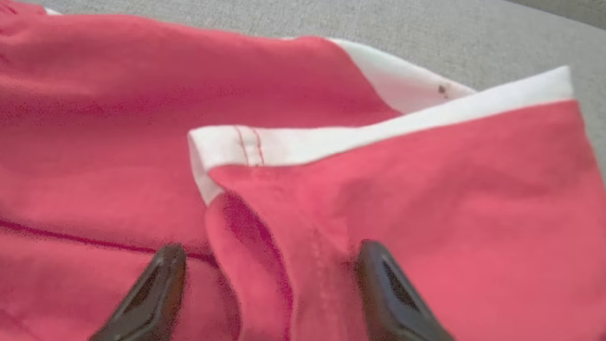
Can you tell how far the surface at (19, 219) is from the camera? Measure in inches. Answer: 3.6
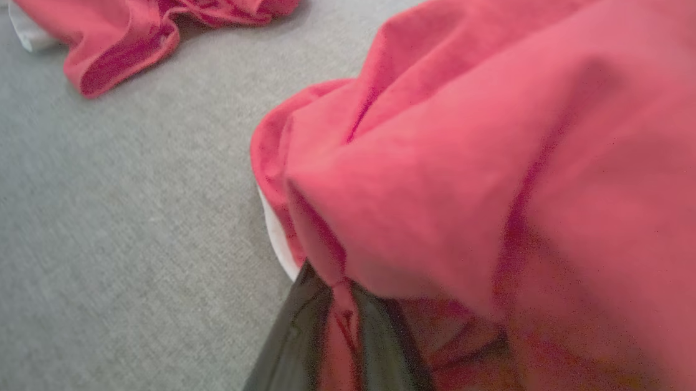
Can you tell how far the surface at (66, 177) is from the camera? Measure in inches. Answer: 5.0
